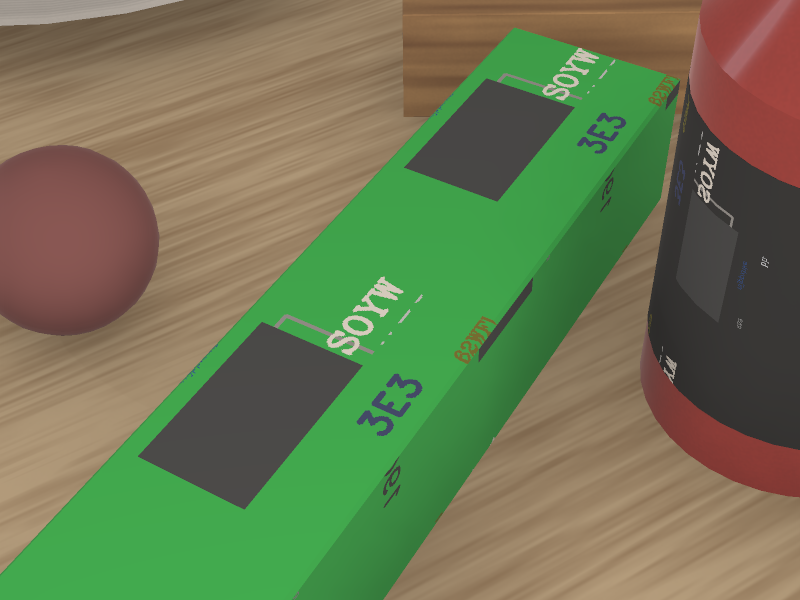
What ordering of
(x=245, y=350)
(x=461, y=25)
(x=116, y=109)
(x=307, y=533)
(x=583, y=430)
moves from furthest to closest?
(x=116, y=109) → (x=461, y=25) → (x=583, y=430) → (x=245, y=350) → (x=307, y=533)

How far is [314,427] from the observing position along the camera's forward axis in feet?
0.790

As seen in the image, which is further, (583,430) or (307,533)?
(583,430)

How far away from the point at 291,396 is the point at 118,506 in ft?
0.123

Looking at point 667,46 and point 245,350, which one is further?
point 667,46

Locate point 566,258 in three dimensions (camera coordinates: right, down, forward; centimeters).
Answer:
(3.5, -0.9, 28.6)

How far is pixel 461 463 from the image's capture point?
272 millimetres

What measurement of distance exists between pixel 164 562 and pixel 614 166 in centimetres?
13.4

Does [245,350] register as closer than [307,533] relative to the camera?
No

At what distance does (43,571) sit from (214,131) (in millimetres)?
172

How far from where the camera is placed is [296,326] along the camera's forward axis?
0.849 ft

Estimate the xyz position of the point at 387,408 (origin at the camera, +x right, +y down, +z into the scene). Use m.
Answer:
(-0.002, 0.020, 0.244)

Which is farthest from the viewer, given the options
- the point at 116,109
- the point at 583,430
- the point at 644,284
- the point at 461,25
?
the point at 116,109

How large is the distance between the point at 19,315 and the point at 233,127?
0.098 meters

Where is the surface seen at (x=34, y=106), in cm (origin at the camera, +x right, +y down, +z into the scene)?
(-10.2, -5.4, 37.5)

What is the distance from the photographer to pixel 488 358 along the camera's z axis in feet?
0.862

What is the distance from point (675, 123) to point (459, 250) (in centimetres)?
11.8

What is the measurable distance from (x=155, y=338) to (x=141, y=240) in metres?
0.027

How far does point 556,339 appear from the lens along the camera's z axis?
0.302 meters

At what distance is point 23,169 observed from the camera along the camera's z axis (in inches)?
11.32

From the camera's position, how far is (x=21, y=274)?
0.929 feet

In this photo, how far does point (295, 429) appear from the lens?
241mm

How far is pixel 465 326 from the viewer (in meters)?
0.258
